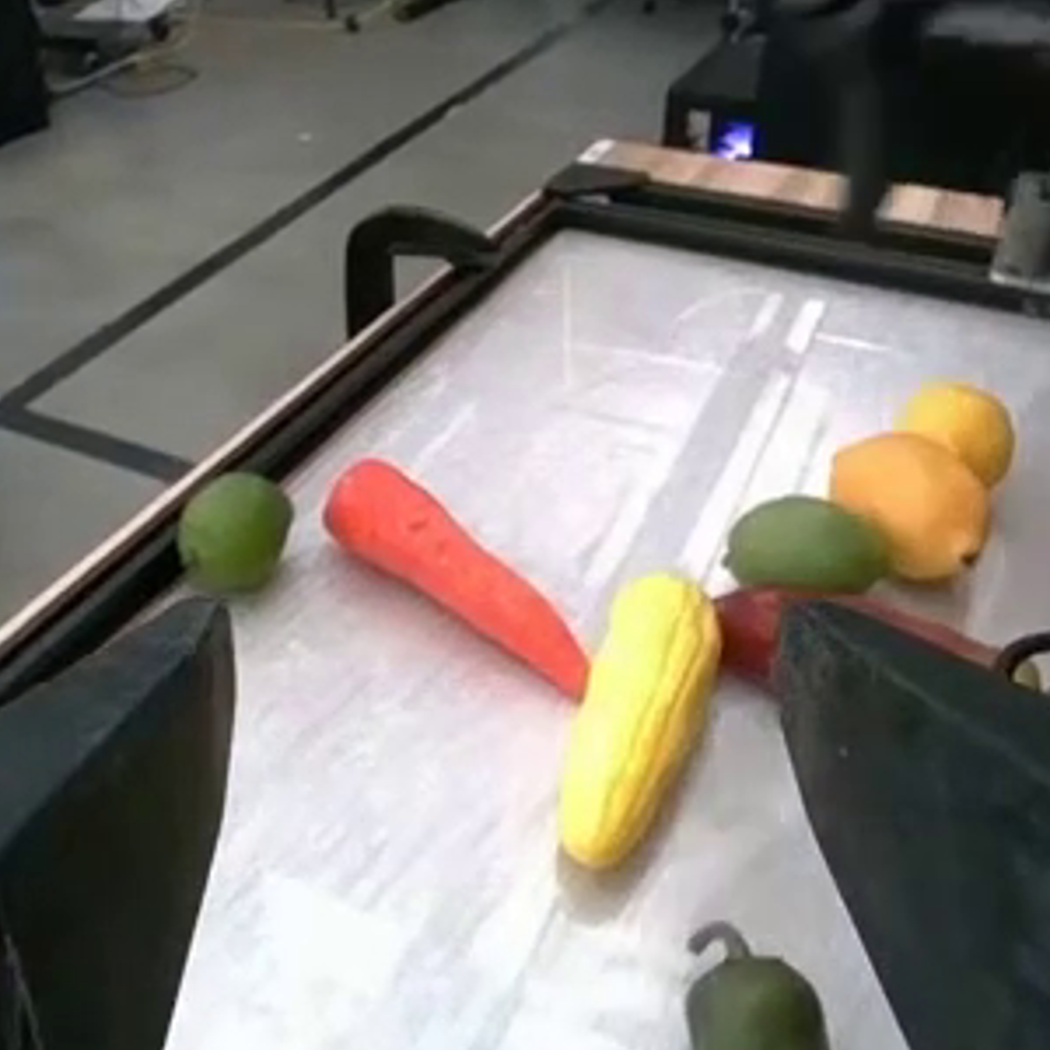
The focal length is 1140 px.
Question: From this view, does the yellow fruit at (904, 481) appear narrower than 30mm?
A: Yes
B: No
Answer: B

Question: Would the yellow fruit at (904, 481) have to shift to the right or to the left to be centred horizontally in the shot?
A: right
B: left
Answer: B

